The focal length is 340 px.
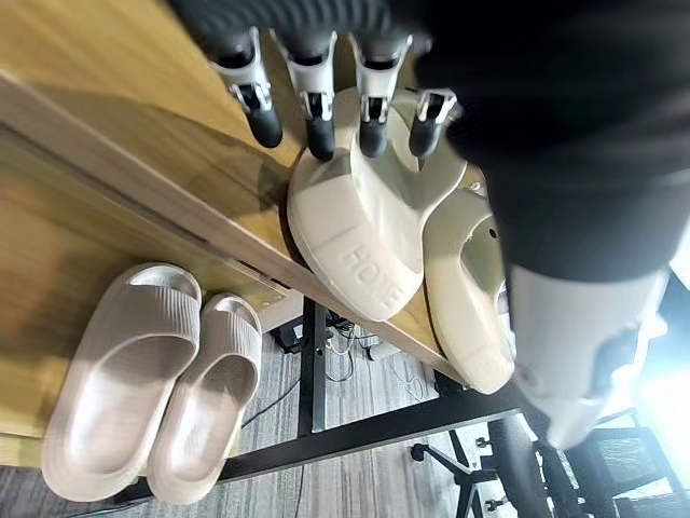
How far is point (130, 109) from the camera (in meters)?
0.109

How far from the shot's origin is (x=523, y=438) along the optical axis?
4.920 feet

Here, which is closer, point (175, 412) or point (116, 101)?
point (116, 101)

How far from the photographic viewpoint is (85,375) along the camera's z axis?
0.293 meters

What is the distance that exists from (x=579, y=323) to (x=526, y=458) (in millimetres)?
1727

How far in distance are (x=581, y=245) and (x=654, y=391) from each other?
0.786 ft

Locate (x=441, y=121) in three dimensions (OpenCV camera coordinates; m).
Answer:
(0.030, -0.052, 0.112)

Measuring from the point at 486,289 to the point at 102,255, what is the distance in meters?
0.390

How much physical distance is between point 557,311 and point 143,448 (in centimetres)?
37.3

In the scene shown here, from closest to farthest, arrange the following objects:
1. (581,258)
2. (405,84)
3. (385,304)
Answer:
(581,258), (385,304), (405,84)

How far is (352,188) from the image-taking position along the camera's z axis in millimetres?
126

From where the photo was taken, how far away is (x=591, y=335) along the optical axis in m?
0.073

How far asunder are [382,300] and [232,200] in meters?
0.072

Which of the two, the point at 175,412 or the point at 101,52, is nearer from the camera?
the point at 101,52

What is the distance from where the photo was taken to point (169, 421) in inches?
13.55

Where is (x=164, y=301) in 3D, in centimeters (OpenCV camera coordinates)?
(-19.5, 2.5, 34.7)

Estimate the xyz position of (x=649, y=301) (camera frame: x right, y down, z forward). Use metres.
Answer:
(0.059, 0.005, 0.066)

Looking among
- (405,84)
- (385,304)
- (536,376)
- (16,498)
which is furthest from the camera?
(16,498)

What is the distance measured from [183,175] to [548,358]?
124 mm

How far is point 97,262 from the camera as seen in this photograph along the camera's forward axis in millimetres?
350

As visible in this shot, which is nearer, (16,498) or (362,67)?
(362,67)

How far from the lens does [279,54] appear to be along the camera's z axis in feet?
0.627

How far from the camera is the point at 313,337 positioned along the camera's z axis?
41.3 cm
